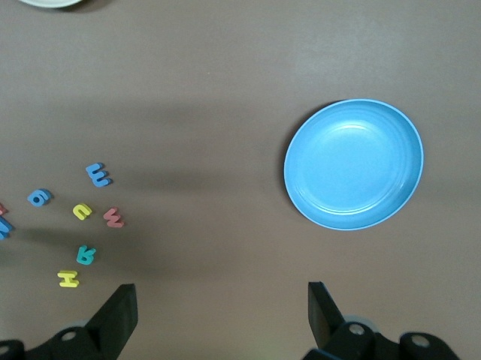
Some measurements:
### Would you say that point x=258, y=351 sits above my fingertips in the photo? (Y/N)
N

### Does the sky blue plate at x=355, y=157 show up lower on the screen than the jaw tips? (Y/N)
N

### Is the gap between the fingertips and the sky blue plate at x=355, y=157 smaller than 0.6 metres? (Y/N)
Y

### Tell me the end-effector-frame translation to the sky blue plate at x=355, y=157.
right 0.182 metres, up 0.063 metres, forward 0.277 metres

